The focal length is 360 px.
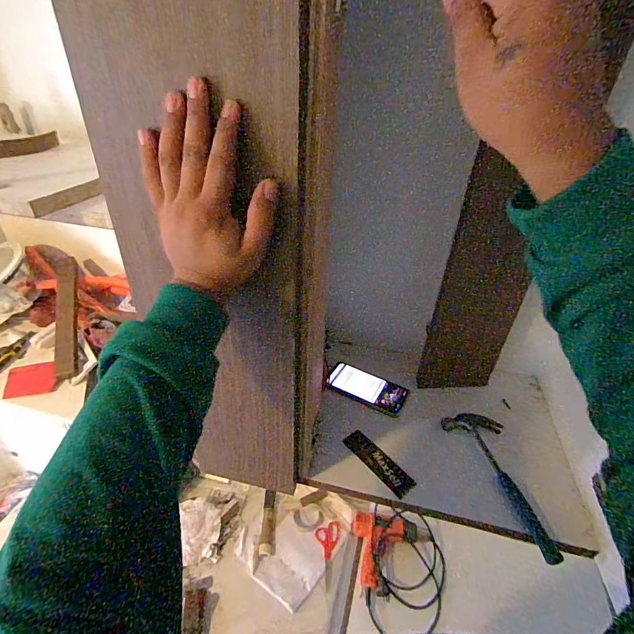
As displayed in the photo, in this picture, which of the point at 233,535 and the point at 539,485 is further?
the point at 233,535

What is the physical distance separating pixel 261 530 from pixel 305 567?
0.539 feet

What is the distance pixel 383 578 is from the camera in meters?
0.966

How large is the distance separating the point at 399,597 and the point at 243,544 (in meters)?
0.451

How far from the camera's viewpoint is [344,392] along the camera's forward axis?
27.90 inches

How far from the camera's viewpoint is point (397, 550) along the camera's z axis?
3.313ft

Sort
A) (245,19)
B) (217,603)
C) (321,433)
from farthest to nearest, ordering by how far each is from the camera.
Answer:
(217,603), (321,433), (245,19)

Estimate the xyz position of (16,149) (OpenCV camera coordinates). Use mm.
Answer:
(-495, -276, 599)

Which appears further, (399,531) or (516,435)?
(399,531)

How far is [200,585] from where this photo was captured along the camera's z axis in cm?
99.3

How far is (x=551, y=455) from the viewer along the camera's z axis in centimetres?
66.8

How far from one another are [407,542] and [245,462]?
709 mm

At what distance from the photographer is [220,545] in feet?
3.483

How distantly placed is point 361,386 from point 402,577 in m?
0.622

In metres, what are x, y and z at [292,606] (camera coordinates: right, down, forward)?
(-0.064, 0.768, 0.964)

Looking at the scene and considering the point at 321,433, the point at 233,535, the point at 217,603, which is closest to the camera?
the point at 321,433

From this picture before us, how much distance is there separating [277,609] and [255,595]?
0.069m

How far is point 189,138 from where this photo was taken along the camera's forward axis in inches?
11.35

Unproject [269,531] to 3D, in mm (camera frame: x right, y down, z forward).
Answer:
(-143, 651, 1101)

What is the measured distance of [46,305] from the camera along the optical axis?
0.849 meters

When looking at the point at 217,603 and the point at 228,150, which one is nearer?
the point at 228,150

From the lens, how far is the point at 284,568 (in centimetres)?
104.0

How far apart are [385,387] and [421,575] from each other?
2.037 ft
